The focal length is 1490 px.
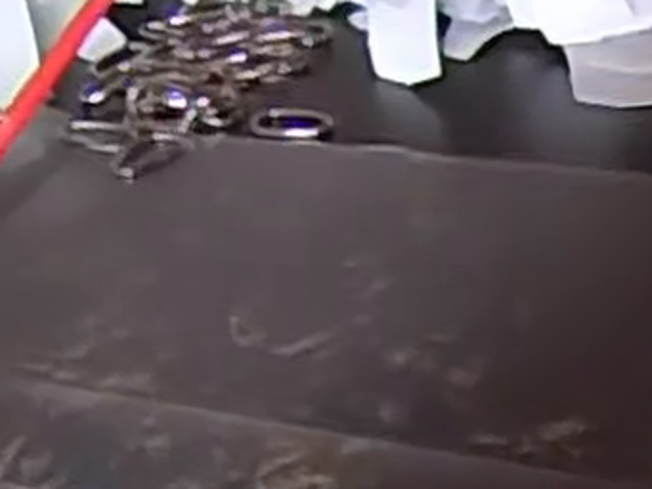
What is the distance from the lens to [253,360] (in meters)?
0.475

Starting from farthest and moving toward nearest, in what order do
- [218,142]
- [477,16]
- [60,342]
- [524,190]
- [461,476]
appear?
[477,16] > [218,142] > [524,190] > [60,342] > [461,476]

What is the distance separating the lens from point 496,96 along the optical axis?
2.046ft

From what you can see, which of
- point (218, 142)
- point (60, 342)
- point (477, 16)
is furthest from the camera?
point (477, 16)

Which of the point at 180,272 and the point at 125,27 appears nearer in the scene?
the point at 180,272

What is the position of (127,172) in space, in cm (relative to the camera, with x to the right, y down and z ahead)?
(-7.9, -2.9, 59.1)

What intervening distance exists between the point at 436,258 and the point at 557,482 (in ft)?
0.360

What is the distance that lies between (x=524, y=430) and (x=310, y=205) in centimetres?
15.5

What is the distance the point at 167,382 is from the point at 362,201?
0.117 meters

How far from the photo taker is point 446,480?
0.420 m

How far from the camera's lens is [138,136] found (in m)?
0.613

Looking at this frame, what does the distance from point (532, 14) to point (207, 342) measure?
241 mm

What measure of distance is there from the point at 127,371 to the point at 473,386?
11.1cm

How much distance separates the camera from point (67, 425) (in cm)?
45.3

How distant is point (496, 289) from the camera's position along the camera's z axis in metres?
0.490

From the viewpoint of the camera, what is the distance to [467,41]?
2.149ft

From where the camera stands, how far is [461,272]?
50.0cm

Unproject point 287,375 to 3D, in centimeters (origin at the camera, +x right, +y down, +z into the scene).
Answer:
(-1.2, 4.1, 46.5)

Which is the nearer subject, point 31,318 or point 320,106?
point 31,318

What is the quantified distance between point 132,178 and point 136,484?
18.5 cm

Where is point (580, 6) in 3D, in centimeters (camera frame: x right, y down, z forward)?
(10.7, -10.0, 62.4)

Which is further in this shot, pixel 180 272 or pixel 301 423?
pixel 180 272

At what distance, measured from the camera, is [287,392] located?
1.497 feet
